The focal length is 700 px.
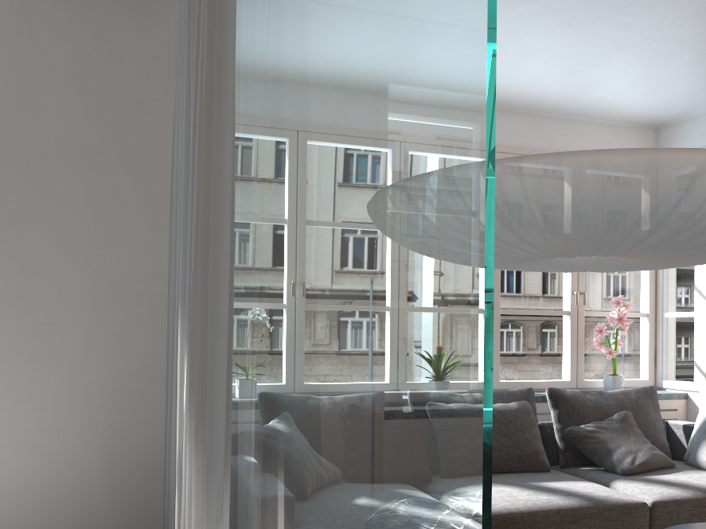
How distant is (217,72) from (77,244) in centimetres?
181

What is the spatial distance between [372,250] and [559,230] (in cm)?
114

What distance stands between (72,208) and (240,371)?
1.73 metres

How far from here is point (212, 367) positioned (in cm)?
157

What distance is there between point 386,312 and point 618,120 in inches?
194

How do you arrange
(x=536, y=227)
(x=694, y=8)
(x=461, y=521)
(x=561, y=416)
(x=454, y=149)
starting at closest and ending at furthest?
(x=461, y=521) < (x=454, y=149) < (x=536, y=227) < (x=694, y=8) < (x=561, y=416)

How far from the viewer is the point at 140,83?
333cm

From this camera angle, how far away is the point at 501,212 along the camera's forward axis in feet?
6.08

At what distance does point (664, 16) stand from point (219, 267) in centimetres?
295

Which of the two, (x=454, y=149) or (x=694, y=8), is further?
(x=694, y=8)

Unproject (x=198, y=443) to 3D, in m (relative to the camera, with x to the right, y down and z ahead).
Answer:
(-0.34, 0.40, 1.55)

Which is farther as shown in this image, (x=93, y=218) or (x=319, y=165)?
(x=93, y=218)

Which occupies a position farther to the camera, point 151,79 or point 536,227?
point 151,79

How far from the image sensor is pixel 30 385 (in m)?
3.07

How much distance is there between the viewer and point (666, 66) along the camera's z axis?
4.18 m

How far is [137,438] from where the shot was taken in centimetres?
317

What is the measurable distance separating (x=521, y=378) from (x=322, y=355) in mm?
52761

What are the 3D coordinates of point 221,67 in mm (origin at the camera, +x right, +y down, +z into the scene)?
(-298, -447, 1656)

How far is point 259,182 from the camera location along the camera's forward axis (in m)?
1.65

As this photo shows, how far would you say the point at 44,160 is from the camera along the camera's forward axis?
10.4ft

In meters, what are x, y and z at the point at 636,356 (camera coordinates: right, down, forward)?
(20.43, 6.63, 49.78)

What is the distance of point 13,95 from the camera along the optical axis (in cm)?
316

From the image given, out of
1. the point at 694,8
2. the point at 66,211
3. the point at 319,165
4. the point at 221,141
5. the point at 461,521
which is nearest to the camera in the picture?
the point at 461,521
